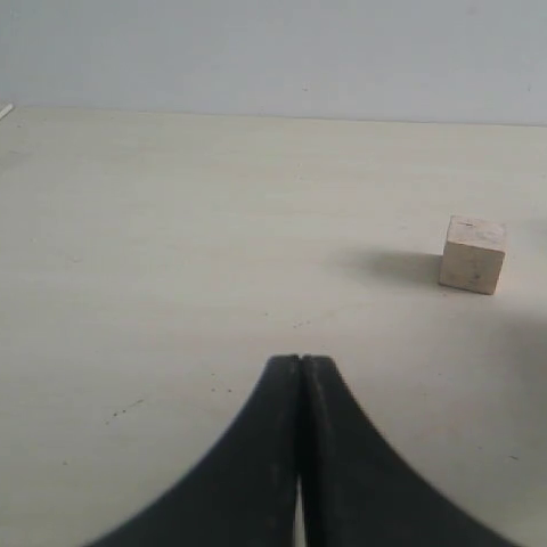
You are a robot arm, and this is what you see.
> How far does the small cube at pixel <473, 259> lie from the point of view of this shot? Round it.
16 in
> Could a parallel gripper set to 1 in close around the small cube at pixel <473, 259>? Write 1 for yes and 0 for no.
0
